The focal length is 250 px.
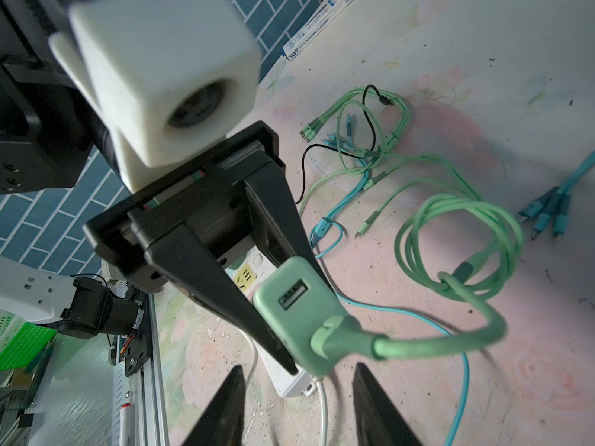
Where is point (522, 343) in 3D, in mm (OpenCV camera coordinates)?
(169, 85, 187)

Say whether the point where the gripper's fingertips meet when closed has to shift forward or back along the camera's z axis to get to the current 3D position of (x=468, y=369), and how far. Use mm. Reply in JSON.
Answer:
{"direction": "forward", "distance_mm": 106}

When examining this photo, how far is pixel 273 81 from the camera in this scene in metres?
0.58

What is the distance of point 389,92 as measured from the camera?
35.9 cm

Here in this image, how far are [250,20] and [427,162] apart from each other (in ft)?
1.77

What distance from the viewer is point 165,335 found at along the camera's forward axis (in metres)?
0.44

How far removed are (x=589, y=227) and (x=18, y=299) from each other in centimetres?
61.2

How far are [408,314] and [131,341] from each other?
0.51 metres

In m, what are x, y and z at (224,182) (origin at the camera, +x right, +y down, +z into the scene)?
(-0.032, -0.016, 0.111)

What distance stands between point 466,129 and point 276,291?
29.2 centimetres

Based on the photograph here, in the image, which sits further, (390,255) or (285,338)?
(390,255)

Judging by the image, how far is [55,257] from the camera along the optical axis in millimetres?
662

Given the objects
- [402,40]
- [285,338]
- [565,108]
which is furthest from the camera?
[402,40]

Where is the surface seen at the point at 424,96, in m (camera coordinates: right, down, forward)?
(0.162, -0.150, 0.328)

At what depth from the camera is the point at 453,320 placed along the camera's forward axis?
0.22 meters

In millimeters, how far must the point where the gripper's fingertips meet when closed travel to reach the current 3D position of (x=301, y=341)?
14

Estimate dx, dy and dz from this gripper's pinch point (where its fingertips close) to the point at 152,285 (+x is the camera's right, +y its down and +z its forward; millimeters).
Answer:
(-66, -27, 23)

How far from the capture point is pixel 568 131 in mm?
227

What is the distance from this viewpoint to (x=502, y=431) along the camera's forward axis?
0.17 meters

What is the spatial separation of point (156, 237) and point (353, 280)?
22.9 cm

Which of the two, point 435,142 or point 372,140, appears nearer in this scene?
point 435,142

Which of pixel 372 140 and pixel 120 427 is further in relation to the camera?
pixel 120 427

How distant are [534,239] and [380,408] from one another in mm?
223

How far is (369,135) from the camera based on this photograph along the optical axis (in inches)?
13.98

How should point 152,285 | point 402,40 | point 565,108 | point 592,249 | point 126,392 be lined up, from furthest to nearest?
point 126,392
point 402,40
point 565,108
point 592,249
point 152,285

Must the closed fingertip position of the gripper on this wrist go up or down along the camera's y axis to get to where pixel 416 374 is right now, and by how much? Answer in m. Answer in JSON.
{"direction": "down", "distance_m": 0.069}

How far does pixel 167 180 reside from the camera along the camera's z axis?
110mm
